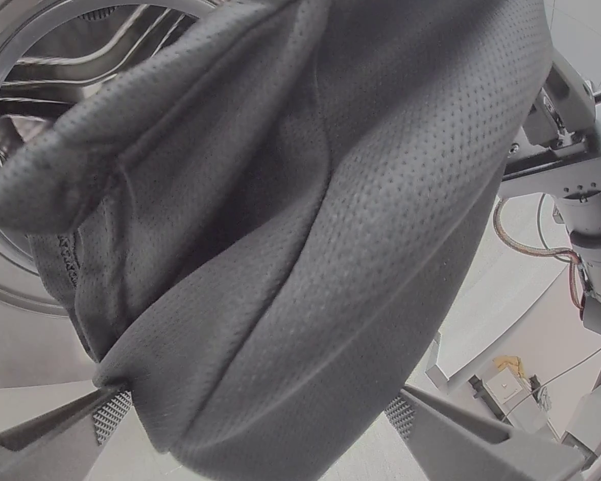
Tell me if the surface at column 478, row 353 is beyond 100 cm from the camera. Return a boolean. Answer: True
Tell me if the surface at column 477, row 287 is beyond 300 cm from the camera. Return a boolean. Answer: False
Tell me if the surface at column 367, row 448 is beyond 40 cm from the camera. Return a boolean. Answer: True
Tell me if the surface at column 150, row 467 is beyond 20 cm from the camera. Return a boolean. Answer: True
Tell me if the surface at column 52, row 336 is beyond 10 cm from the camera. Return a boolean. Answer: True
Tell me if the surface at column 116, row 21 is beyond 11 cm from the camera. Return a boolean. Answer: True
